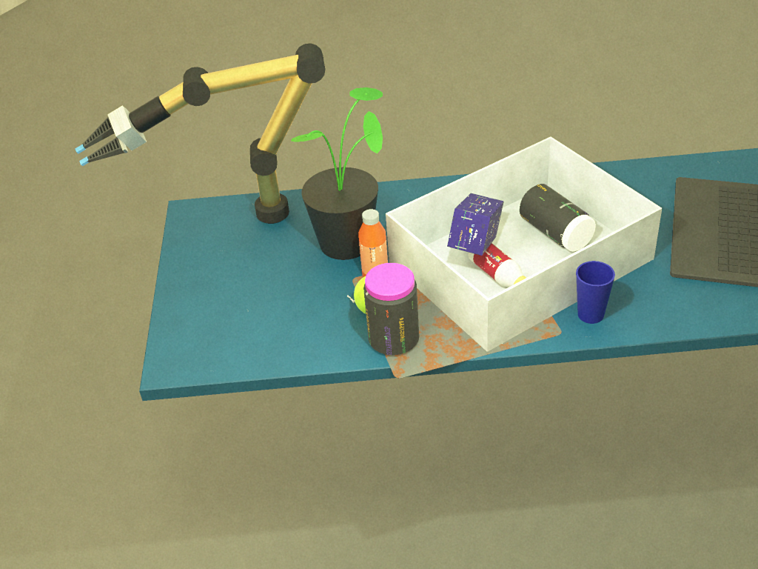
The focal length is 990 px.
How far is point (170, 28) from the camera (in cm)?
422.3
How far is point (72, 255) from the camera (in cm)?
311.0
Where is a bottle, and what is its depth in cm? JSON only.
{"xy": [498, 266], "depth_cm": 180.9}
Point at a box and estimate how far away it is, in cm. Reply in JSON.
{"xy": [475, 224], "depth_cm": 175.6}
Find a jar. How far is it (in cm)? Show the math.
Location: (391, 308)
Opposite edges: (388, 263), (395, 354)
Apparent size = √((395 − 388)² + (354 − 263)²) = 91 px
Physical size ≈ 16.0 cm
Distance from the camera = focal length × physical size ÷ apparent size = 990 × 16.0 ÷ 91 = 174.1 cm
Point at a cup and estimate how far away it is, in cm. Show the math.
Location: (593, 290)
Opposite edges: (595, 261), (595, 323)
Apparent size = 323 − 261 = 62 px
Physical size ≈ 11.0 cm
Distance from the camera = focal length × physical size ÷ apparent size = 990 × 11.0 ÷ 62 = 175.6 cm
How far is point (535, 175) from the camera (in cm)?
201.3
